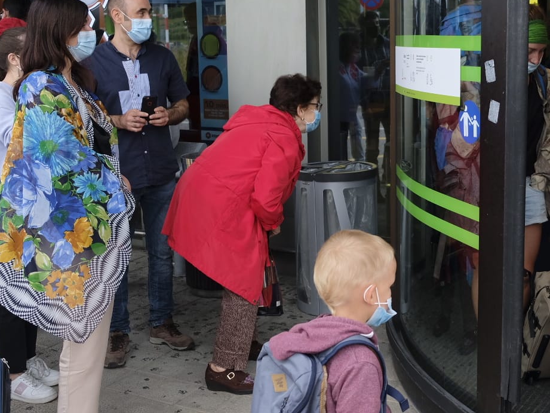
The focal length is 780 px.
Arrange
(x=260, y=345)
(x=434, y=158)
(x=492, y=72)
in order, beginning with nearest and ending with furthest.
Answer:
(x=492, y=72)
(x=434, y=158)
(x=260, y=345)

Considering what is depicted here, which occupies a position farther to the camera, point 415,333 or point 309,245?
point 309,245

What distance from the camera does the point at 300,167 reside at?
4018mm

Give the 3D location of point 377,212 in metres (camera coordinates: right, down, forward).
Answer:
(0.70, 0.04, 5.29)

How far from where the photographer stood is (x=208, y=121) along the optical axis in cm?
659

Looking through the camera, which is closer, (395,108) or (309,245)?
(395,108)

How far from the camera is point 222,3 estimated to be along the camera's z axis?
6398 mm

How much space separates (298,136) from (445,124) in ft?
3.06

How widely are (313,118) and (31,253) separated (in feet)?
5.62

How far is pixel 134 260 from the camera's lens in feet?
21.8

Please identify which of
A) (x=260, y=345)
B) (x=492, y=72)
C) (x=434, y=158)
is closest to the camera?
(x=492, y=72)

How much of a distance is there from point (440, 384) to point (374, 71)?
289cm

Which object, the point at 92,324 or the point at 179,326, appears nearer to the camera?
the point at 92,324

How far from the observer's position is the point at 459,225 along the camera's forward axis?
326 cm

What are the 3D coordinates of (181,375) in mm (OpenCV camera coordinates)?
(-505, 920, 4376)

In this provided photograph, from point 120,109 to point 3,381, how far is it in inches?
75.0

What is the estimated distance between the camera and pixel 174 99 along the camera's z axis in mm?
4913

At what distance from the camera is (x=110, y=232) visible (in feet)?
10.7

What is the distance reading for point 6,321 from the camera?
4.22 meters

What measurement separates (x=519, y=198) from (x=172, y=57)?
2.71 meters

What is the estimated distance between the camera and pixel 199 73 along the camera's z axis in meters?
6.64

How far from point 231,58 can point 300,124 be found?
199 cm

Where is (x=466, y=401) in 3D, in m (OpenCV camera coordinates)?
(0.81, 0.83, 3.28)
